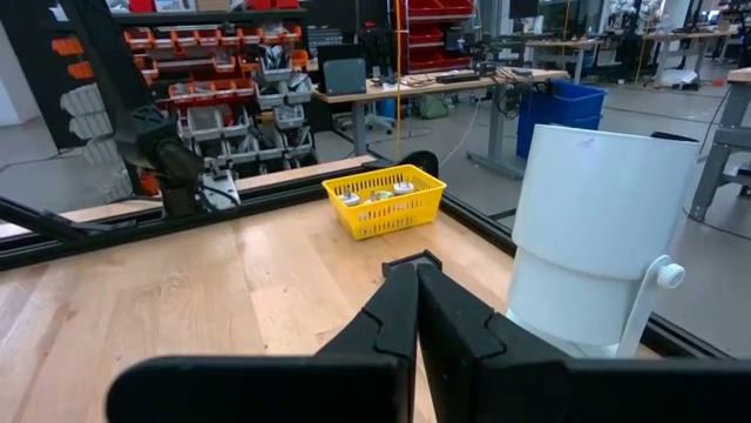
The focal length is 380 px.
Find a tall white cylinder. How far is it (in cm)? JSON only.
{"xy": [606, 180], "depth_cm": 24.1}
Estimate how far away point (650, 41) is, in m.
4.92
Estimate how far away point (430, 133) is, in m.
3.91
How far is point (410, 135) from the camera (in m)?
3.85
